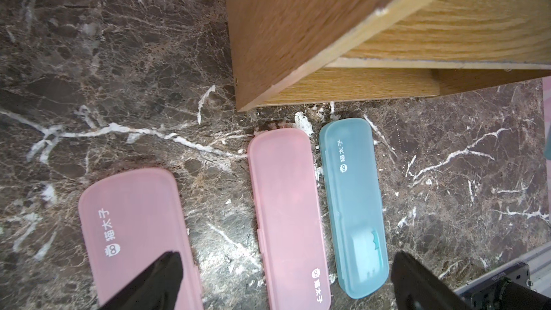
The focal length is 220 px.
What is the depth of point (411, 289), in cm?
8.7
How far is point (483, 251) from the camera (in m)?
0.419
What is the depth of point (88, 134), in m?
0.201
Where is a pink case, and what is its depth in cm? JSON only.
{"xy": [281, 156], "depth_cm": 25.0}
